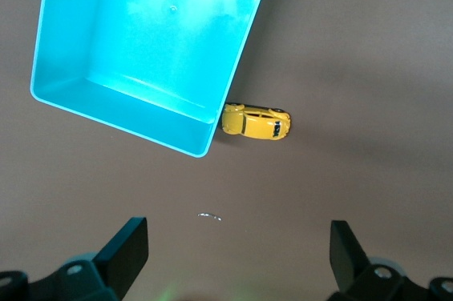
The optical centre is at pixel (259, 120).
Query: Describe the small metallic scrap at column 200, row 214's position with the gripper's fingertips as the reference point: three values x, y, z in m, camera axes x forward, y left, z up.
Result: (0.399, 0.095, -0.110)
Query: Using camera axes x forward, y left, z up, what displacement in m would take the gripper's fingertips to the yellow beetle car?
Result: (0.303, -0.011, 0.058)
